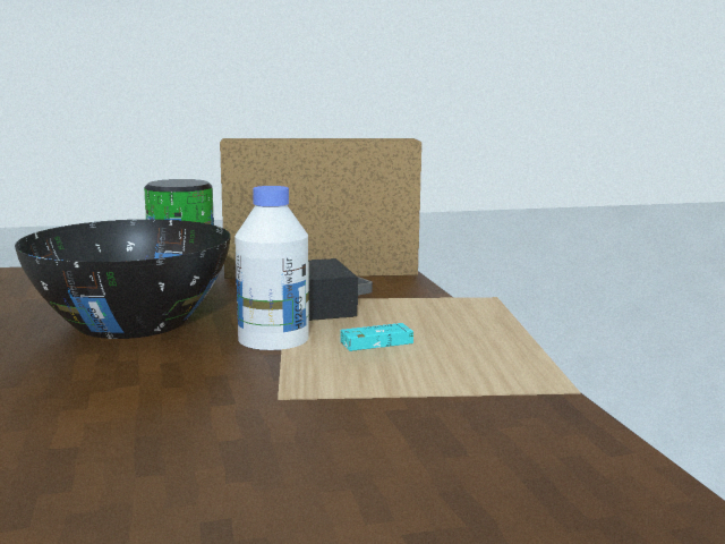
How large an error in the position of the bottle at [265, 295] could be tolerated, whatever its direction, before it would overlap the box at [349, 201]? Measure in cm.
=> 18 cm.
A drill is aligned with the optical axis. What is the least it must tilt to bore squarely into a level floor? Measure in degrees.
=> 76 deg.
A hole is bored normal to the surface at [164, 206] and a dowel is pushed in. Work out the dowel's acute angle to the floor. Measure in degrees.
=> 0 deg.
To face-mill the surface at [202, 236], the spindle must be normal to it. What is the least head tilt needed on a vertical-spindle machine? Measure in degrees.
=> 75 deg.
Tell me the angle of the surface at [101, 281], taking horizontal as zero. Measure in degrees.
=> 72 deg.
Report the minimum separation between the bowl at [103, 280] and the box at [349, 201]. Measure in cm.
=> 8 cm.
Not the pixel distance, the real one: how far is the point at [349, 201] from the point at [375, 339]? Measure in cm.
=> 26 cm.
